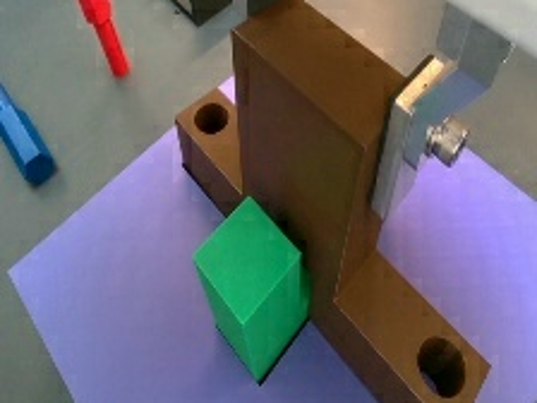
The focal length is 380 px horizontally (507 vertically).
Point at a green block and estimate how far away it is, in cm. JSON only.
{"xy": [257, 289], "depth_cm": 13.7}
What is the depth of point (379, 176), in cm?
13.0
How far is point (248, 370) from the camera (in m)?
0.174
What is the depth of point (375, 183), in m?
0.136
